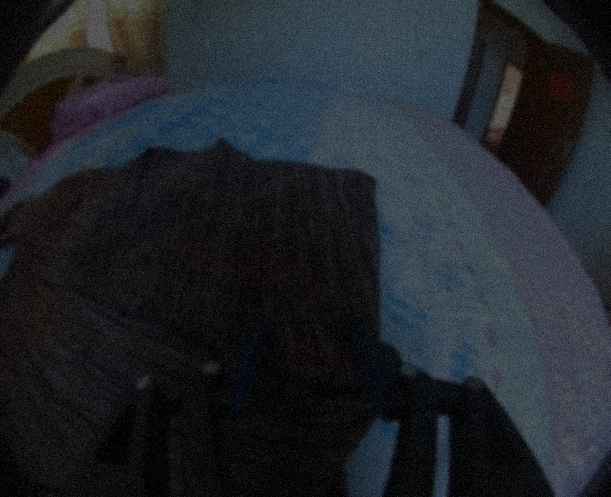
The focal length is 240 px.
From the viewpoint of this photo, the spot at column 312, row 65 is 1431 mm away.
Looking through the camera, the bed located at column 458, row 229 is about 203 mm away.
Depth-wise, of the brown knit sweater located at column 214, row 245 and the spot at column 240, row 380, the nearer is the spot at column 240, row 380.
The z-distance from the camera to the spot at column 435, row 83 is 1343 mm.
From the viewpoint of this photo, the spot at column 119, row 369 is 86 mm away.
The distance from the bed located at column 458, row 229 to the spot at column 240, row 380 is 233 mm.
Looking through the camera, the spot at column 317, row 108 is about 452 mm away.
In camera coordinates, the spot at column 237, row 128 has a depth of 330 mm.
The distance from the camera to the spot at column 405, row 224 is 197 mm.
